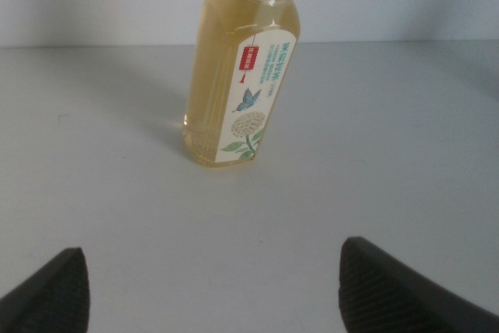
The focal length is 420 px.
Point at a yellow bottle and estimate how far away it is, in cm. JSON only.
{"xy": [249, 28], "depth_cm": 26.1}
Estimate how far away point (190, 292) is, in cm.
27.0
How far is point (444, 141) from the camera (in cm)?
43.7
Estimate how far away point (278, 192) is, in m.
0.348
